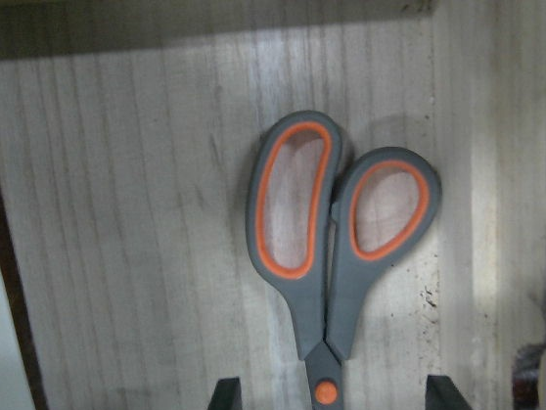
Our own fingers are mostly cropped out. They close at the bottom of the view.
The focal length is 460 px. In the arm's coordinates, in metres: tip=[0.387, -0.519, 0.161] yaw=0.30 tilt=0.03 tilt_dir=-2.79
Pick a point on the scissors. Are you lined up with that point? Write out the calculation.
Scissors: pixel (327, 324)
Where the gripper would land: (328, 355)
Gap right in the picture ≈ 0.000 m
Gap up in the picture ≈ 0.015 m
Picture right, in the arm's axes = (cos(yaw), sin(yaw)) = (cos(0.30), sin(0.30)) = (0.955, 0.296)
Picture up, in the arm's axes = (-sin(yaw), cos(yaw)) = (-0.296, 0.955)
Move = gap right * picture right + gap up * picture up = 0.000 * (0.955, 0.296) + 0.015 * (-0.296, 0.955) = (-0.004, 0.014) m
New position = tip + move = (0.387, -0.519) + (-0.004, 0.014) = (0.383, -0.505) m
Length of the move = sqrt((-0.004)^2 + 0.014^2) = 0.015 m
Lined up (within 0.02 m)? 0.015 < 0.02, so yes
